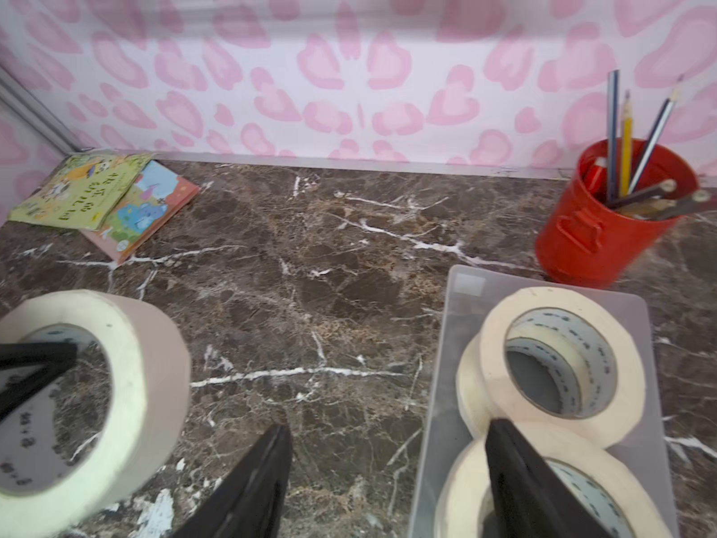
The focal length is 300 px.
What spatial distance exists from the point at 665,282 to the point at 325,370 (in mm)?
383

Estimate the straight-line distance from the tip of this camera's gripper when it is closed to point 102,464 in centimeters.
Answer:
15.6

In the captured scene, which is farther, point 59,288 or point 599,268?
point 59,288

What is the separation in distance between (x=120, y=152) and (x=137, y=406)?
0.631m

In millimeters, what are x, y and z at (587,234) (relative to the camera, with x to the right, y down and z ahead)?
(208, -29, 257)

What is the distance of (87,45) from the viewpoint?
458 mm

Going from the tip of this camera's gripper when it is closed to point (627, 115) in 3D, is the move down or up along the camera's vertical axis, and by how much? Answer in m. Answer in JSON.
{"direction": "up", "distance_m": 0.159}

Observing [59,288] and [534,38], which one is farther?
[59,288]

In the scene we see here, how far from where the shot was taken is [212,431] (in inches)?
12.49

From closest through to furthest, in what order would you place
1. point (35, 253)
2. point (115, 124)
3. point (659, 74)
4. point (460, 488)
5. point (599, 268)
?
1. point (460, 488)
2. point (599, 268)
3. point (659, 74)
4. point (35, 253)
5. point (115, 124)

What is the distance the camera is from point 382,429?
289 mm

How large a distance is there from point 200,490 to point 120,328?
0.205 meters

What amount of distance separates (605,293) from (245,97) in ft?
1.675

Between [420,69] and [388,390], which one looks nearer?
[388,390]

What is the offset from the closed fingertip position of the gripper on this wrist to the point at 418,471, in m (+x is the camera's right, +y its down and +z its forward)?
(0.046, 0.117, 0.170)

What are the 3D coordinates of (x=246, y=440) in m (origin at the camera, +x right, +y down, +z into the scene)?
(-0.109, 0.158, 0.307)

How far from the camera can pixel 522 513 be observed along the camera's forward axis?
71 mm

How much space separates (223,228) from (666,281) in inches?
21.82

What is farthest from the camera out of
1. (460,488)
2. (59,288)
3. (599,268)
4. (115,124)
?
(115,124)

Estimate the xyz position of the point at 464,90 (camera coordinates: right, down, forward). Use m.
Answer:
(0.135, -0.211, 0.373)

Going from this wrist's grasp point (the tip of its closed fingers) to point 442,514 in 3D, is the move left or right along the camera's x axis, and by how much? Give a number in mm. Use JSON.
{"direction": "right", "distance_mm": 40}

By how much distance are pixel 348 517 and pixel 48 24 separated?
68.4 centimetres

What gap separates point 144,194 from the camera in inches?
19.61

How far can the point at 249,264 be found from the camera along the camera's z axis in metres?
0.412

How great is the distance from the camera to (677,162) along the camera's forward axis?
243mm

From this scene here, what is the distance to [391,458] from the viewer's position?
0.905ft

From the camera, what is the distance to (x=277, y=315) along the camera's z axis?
369mm
